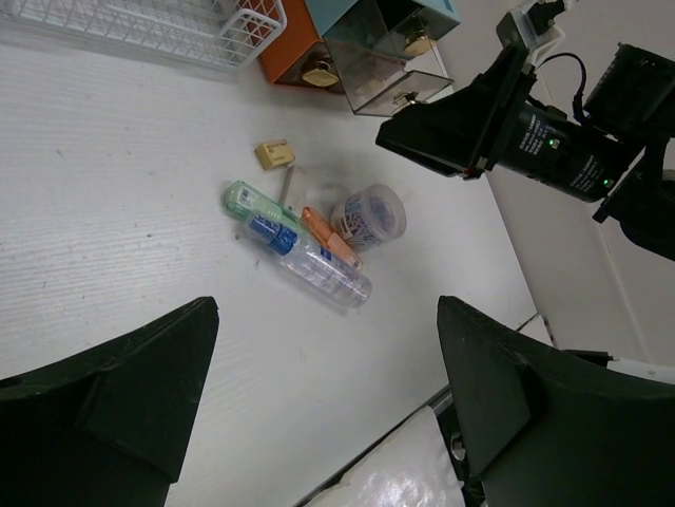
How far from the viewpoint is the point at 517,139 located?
34.7 centimetres

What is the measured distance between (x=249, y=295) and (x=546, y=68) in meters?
0.649

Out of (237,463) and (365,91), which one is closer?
(237,463)

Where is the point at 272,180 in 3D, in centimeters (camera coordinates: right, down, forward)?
(-6.3, -7.4, 38.4)

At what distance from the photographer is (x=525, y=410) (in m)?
0.077

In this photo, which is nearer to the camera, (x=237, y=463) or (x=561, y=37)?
(x=237, y=463)

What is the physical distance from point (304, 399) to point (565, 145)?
1.000ft

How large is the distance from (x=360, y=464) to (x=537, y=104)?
13.73 inches

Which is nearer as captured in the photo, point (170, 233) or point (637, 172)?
point (170, 233)

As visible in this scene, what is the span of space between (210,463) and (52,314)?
13.4 centimetres

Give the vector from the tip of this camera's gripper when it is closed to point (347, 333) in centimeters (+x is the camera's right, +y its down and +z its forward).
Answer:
(1.2, 5.4, 24.2)

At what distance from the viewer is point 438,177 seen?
2.045ft

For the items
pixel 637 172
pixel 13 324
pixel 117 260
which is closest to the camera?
pixel 13 324

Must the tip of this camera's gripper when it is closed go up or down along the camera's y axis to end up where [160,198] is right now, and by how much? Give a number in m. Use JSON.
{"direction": "up", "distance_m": 0.061}

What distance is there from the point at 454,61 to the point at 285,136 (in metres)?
0.520

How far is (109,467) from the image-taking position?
0.266ft

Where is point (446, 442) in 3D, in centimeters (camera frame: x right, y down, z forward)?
(11.4, 19.5, 43.9)

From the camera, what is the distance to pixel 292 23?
1.251ft

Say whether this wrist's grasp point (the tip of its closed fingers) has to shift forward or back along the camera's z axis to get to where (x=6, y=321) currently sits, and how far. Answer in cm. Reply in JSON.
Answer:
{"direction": "forward", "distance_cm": 6.8}

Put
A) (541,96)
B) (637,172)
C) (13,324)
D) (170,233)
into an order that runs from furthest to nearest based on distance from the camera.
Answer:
(541,96) > (637,172) > (170,233) > (13,324)

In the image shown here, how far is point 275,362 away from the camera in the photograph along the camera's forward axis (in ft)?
1.072

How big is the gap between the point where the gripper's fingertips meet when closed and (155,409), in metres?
0.066

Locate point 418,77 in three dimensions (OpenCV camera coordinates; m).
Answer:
(0.064, -0.150, 0.338)

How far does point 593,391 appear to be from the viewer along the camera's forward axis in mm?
60

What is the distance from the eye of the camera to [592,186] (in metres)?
0.357

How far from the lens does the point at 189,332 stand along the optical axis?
0.404 ft
